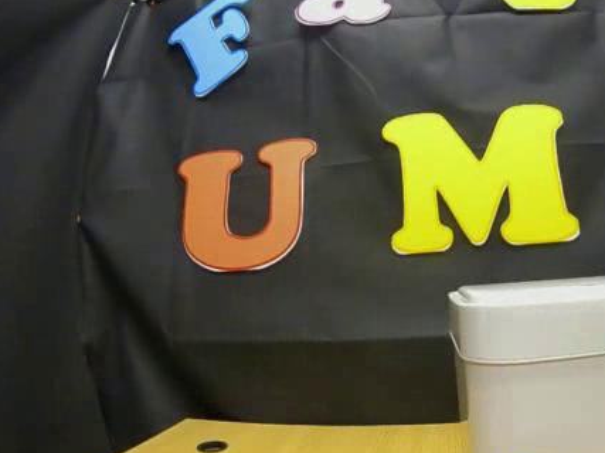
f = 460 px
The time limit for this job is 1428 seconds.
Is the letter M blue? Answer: No, the letter M is yellow.
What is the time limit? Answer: The time limit is 1428 seconds.
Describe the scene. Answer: Colourful letters, including a blue F, an orange U and a yellow M, are fixed to a creased black backdrop. Below them is a light wooden tabletop with a dark round hole near its left end. A white plastic container stands at the lower right.
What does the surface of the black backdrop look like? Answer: It is plain black with visible creases and wrinkles.
The white garbage bin at column 577, row 404 from the spot at column 258, row 442, distance, in cm? Tell me briefly. Answer: Roughly 59.1 cm in a straight line.
